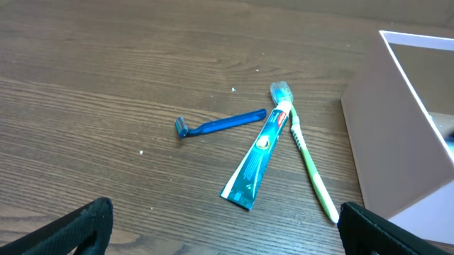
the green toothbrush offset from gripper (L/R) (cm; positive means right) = 7.2
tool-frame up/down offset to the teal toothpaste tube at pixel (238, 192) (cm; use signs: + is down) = 8.2
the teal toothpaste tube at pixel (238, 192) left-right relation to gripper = right
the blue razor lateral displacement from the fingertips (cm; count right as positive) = 0.2
